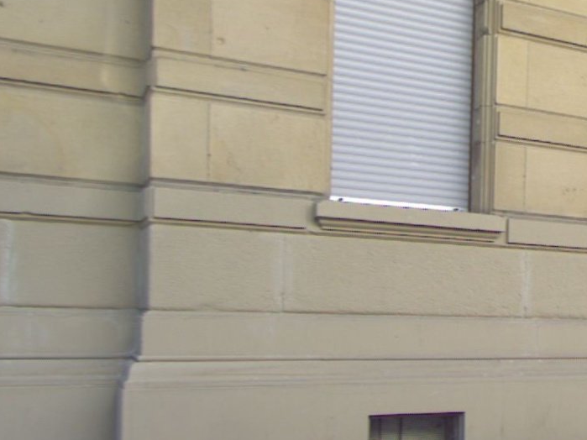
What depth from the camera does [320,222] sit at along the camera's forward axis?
16.5 feet

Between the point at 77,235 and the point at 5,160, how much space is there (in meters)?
0.50

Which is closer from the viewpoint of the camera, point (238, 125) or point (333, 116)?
point (238, 125)

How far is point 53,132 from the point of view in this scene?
498cm

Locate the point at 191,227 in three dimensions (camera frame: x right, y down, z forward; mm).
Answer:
(-538, 47, 4874)

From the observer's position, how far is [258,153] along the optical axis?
16.4ft

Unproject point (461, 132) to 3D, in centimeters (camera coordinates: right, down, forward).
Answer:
(113, -58, 560)

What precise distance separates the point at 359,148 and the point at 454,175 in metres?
0.70

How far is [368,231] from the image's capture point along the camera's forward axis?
203 inches

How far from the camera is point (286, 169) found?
502 centimetres

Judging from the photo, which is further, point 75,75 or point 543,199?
point 543,199

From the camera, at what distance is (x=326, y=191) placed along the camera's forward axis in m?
5.28

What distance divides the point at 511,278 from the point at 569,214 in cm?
65

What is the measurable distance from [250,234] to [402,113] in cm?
131

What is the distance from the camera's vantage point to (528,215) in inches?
214

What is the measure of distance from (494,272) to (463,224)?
37cm

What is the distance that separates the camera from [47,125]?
4.99 metres

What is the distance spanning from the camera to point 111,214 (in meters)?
5.04

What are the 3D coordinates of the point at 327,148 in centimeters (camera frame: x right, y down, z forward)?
(23, -43, 534)

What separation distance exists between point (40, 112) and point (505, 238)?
110 inches
